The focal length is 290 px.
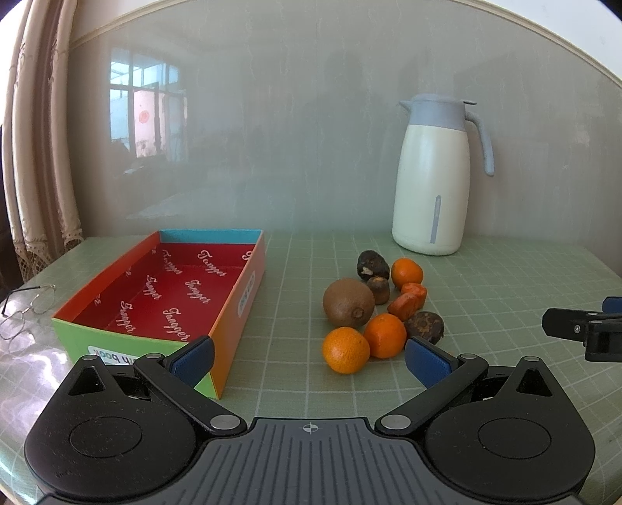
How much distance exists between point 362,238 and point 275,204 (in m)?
0.191

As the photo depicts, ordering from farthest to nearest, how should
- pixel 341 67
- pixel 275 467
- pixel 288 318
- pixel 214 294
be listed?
pixel 341 67 > pixel 214 294 > pixel 288 318 > pixel 275 467

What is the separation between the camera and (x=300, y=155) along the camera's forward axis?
544 mm

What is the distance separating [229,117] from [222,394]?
0.515 m

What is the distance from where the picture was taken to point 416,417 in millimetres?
62

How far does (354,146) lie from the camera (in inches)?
20.91

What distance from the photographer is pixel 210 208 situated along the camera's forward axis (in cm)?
59.5

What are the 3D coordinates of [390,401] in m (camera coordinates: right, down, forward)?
(0.065, 0.107, 0.212)

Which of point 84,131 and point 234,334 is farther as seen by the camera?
point 84,131

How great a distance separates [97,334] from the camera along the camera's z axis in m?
0.185

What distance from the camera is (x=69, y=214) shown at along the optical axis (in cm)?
53.4

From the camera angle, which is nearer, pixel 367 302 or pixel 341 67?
pixel 367 302

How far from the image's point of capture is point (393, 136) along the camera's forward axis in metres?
0.517

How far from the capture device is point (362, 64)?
45.9 cm

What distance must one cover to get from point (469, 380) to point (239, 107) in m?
0.591

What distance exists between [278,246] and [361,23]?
48.4cm

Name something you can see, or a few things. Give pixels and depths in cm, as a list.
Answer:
- kiwi [348, 302]: 28.1 cm
- box [233, 321]: 25.4 cm

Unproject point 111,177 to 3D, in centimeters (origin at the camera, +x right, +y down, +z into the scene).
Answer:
(-48.7, -22.3, 56.8)
